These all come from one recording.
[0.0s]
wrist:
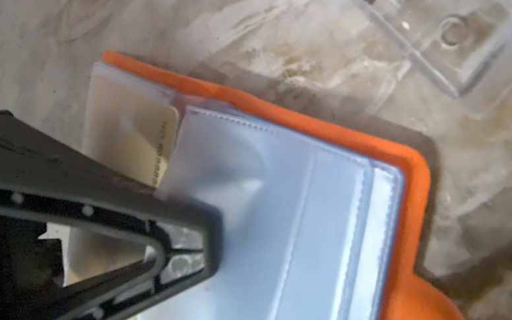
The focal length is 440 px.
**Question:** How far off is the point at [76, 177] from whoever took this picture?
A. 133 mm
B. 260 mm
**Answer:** A.

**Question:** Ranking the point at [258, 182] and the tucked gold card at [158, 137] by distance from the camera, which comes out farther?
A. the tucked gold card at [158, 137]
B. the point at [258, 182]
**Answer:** A.

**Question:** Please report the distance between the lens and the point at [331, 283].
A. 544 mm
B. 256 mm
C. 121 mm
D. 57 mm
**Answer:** C.

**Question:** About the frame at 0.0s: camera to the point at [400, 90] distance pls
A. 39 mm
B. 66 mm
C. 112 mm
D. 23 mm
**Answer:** C.

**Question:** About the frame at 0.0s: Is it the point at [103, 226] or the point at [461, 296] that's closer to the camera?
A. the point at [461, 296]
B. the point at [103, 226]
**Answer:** A.

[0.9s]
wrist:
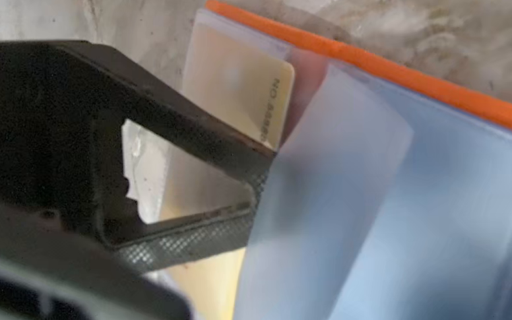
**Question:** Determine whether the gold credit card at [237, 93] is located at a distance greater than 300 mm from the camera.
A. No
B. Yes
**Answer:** A.

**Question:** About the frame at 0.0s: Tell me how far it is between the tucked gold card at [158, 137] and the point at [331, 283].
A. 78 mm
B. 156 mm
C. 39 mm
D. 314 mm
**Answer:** A.

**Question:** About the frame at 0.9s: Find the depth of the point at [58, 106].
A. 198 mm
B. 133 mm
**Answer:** B.

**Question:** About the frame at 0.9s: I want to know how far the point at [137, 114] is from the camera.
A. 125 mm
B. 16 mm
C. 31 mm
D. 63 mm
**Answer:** A.

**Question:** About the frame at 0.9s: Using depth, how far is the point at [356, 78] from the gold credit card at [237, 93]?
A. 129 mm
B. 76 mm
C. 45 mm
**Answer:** C.

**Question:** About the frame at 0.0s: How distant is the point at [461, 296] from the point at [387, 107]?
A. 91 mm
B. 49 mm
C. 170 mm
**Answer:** B.

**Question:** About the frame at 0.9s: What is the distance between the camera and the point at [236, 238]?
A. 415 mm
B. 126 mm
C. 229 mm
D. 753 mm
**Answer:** B.

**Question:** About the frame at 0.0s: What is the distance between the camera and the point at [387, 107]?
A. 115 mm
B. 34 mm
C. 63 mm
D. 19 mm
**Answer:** A.

